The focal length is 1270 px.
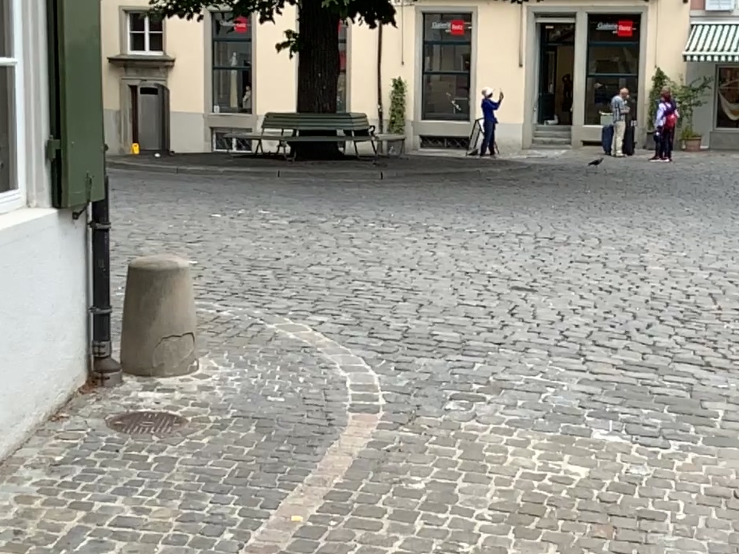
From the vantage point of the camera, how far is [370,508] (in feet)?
13.5

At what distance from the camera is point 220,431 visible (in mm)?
4791

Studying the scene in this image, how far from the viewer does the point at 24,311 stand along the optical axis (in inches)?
175

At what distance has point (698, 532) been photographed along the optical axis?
13.3 ft

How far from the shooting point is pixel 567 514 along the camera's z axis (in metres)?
4.16

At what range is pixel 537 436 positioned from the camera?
4.95m

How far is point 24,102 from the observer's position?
4520 millimetres
